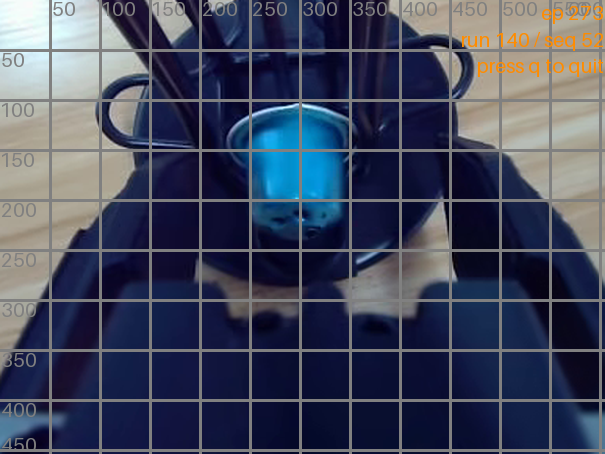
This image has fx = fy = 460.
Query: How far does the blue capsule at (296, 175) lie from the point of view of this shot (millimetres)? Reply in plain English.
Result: 117 millimetres from the camera.
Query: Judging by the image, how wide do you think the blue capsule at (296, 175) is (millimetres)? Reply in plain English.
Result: I'd estimate 27 millimetres.
